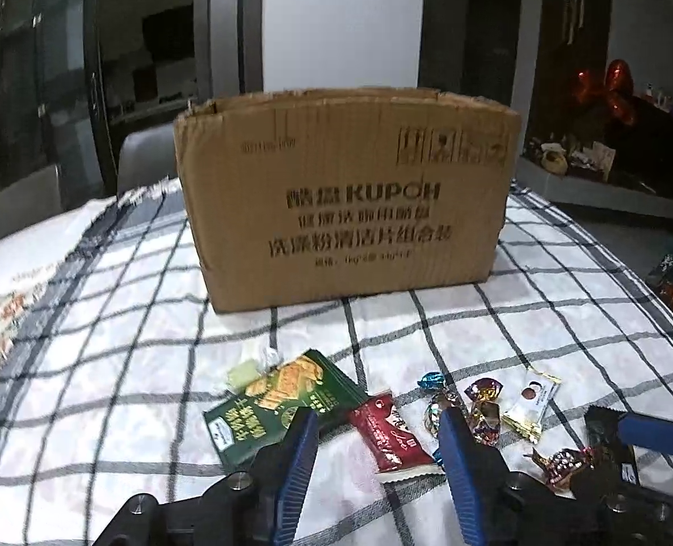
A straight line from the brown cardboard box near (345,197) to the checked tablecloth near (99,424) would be 230 millimetres long.
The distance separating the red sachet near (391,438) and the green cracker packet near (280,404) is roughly 63 millimetres.
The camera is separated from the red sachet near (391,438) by 156 millimetres.
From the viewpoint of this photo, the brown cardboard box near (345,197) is 227 millimetres away.
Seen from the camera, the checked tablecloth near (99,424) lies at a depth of 183 millimetres.
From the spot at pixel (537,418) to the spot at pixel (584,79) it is 2720 millimetres.
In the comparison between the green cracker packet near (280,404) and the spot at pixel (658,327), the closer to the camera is the green cracker packet near (280,404).
